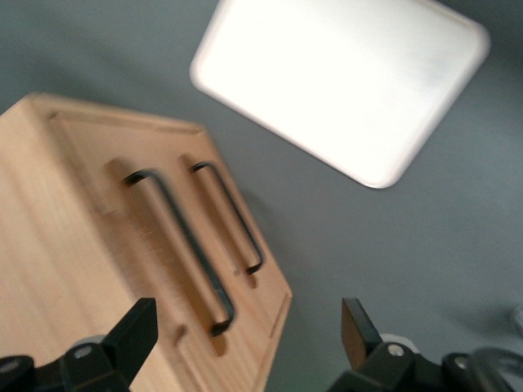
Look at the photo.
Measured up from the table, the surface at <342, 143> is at zero centimetres.
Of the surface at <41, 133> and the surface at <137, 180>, the surface at <137, 180> is lower.
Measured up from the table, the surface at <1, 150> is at thirty-three centimetres.
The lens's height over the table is fifty-three centimetres.
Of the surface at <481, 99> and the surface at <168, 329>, the surface at <168, 329> is higher.
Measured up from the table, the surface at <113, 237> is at thirty-two centimetres.
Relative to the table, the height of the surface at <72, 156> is thirty-two centimetres.
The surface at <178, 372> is thirty-four centimetres above the table.
